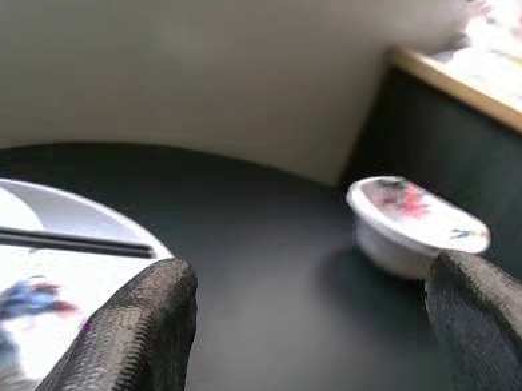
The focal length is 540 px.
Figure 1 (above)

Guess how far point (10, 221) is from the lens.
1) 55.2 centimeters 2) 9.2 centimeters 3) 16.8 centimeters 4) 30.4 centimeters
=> 4
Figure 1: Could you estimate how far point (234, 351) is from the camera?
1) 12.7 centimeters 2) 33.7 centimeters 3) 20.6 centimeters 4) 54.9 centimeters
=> 2
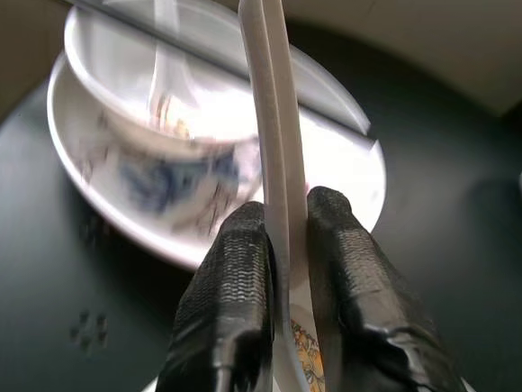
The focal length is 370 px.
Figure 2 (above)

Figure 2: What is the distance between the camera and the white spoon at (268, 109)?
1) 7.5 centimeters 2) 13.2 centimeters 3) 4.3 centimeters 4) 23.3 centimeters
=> 1
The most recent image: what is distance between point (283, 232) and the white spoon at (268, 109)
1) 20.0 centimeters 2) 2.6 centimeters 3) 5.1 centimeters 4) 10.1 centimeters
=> 2
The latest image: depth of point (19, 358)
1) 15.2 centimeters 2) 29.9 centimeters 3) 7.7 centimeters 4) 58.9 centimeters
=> 1
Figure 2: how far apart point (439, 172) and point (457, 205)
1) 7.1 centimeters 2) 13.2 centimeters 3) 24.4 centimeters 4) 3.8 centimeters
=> 4
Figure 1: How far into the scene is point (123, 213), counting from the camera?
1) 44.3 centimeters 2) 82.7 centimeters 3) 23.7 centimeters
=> 1
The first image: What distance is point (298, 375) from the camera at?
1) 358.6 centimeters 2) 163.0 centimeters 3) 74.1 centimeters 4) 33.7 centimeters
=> 4
